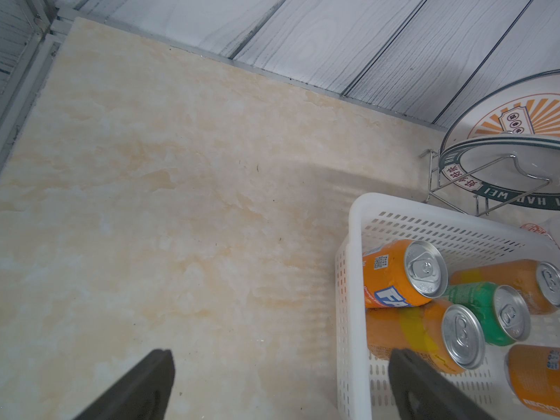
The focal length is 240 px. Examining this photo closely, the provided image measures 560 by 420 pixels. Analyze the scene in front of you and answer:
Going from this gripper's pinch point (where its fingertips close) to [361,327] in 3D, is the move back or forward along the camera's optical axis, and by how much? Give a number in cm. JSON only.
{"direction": "forward", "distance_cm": 11.3}

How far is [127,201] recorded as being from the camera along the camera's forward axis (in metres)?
0.275

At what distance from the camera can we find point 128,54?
34.7cm

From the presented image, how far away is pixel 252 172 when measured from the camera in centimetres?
34.5

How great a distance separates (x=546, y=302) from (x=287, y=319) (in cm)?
29.4

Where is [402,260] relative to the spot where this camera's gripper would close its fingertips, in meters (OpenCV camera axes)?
(0.119, -0.008, 0.134)

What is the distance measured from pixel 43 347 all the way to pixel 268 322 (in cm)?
21.9

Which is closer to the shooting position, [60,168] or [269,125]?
[60,168]

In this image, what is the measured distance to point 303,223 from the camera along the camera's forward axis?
0.342m

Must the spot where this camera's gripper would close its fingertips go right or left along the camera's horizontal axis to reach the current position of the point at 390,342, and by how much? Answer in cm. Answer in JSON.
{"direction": "right", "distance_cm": 12.3}

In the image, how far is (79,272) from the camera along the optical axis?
0.775 ft

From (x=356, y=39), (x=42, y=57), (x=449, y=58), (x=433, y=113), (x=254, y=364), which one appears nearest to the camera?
(x=254, y=364)

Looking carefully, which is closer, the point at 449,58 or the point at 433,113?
the point at 449,58

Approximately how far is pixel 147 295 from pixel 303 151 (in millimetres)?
292

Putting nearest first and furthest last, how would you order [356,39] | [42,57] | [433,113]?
1. [42,57]
2. [356,39]
3. [433,113]

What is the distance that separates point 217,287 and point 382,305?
0.187m

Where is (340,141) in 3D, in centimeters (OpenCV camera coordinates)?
(10.7, -11.3, 42.5)

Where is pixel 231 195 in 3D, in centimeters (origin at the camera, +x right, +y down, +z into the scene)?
(-6.6, -1.7, 32.1)

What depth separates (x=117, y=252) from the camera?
25.3 centimetres

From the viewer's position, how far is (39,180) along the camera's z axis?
254 mm

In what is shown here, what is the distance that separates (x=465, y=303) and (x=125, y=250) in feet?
1.268

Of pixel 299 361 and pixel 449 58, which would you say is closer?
pixel 299 361

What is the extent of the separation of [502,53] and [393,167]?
248mm

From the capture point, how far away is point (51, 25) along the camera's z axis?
1.093 feet

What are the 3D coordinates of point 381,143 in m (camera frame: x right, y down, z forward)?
(0.192, -0.118, 0.457)

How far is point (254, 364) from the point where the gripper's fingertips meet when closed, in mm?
201

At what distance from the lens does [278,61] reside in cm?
42.8
